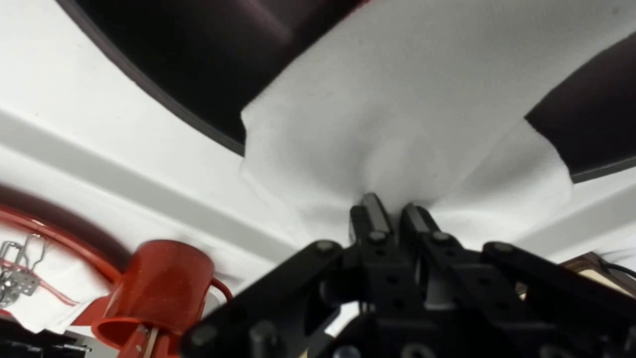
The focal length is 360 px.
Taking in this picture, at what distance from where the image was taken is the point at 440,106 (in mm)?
148

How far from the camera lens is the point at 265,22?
0.18 metres

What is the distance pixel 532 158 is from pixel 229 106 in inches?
5.72

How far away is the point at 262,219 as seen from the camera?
319 millimetres

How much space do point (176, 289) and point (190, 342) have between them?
27.0cm

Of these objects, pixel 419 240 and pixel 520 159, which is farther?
pixel 520 159

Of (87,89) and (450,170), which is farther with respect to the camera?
(87,89)

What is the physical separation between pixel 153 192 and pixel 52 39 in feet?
0.41

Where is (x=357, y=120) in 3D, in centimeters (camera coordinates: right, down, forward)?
(1.6, -2.5, 15.2)

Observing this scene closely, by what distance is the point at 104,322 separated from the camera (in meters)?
0.30

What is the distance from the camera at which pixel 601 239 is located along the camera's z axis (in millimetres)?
255

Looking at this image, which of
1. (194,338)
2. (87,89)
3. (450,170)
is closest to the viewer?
(194,338)

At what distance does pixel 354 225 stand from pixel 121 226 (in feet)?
0.92

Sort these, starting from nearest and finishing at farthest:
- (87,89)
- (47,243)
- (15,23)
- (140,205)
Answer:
(15,23)
(87,89)
(140,205)
(47,243)

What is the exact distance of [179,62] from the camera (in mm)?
174

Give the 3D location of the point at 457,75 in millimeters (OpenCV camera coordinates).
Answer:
(55, -41, 144)

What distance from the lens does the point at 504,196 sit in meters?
0.16

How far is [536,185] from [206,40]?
0.17 metres

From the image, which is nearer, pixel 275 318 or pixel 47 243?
pixel 275 318

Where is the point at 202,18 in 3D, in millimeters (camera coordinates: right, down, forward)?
(-56, -78, 176)

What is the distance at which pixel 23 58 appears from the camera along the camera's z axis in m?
0.22

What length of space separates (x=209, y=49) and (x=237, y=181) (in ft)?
0.40

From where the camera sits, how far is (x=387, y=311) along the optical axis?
0.09 metres
